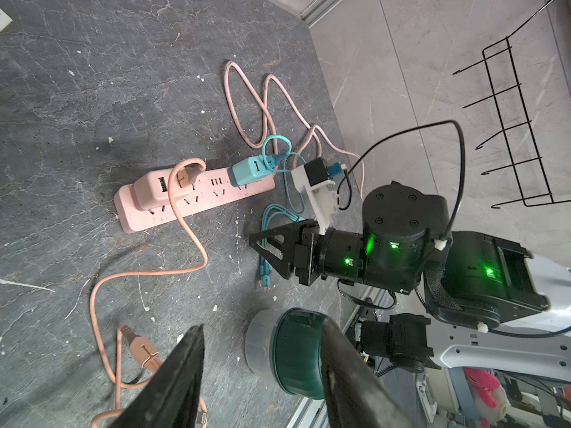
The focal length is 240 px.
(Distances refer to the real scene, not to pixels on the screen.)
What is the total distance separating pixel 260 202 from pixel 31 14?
1.057 feet

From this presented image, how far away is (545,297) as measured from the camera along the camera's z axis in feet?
0.750

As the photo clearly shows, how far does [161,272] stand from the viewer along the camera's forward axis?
0.221 m

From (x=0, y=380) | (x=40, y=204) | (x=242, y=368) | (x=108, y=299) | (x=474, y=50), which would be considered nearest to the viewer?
(x=0, y=380)

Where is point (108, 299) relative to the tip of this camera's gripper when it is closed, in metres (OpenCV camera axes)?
(-0.157, 0.028, 0.115)

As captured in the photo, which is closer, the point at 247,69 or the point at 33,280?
the point at 33,280

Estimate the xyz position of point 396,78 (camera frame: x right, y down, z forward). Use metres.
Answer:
(0.295, -0.342, 0.664)

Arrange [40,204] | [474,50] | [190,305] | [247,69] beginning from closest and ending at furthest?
[40,204]
[190,305]
[247,69]
[474,50]

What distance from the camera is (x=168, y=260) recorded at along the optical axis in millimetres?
262

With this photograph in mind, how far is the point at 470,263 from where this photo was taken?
24.1cm

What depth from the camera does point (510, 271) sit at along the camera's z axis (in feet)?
0.778

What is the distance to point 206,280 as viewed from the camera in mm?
295

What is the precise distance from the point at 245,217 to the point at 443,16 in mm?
649

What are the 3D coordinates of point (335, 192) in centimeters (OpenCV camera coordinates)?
(6.2, -2.7, 31.2)

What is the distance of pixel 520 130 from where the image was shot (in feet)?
1.884

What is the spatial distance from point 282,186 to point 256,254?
0.465ft

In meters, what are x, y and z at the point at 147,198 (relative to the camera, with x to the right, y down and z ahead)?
(-0.121, -0.013, 0.198)

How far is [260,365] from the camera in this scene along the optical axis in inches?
11.83

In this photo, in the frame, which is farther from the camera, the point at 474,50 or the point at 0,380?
the point at 474,50

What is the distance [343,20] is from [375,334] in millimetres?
767

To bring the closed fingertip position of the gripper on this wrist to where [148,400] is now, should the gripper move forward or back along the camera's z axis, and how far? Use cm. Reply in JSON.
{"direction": "back", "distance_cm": 3.8}

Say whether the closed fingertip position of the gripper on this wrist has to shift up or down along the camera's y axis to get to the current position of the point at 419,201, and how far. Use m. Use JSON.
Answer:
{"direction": "up", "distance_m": 0.058}

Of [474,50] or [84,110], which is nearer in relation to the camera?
[84,110]

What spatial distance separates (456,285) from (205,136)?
33.2cm

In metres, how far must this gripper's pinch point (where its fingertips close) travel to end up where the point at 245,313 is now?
0.255

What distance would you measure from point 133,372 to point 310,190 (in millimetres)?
260

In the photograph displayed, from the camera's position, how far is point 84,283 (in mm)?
200
